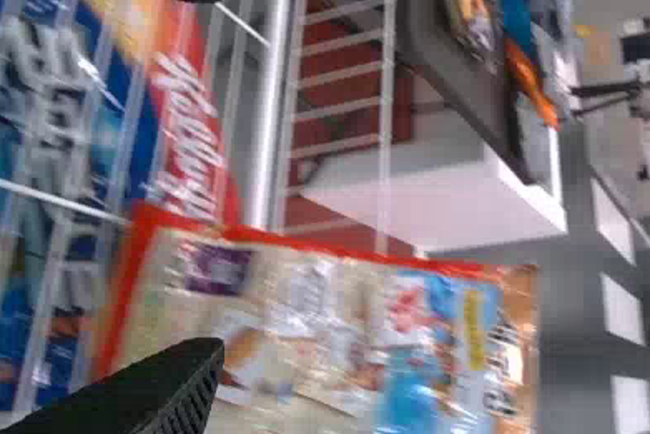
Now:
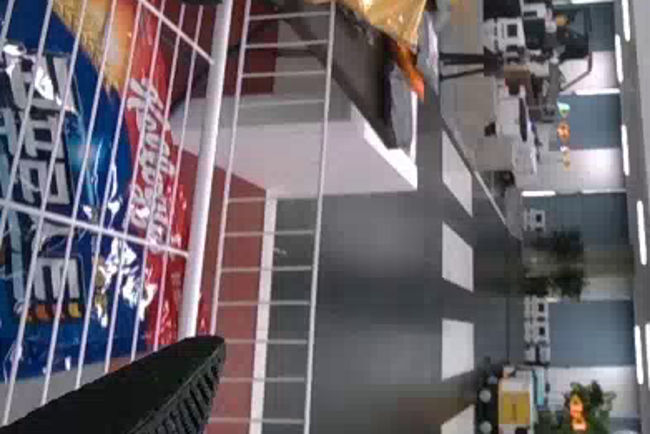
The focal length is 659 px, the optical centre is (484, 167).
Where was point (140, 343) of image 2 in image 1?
hidden
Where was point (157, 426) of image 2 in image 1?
on the gripper
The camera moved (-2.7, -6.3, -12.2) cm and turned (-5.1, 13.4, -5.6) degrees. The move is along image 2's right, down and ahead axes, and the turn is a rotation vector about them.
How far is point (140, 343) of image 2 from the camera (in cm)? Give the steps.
Match in image 1: hidden, so can't triangulate
Depth ~ 47.6 cm
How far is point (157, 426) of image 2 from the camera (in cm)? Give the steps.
Match in image 1: it moves with the camera, so can't triangulate
Depth ~ 12.2 cm
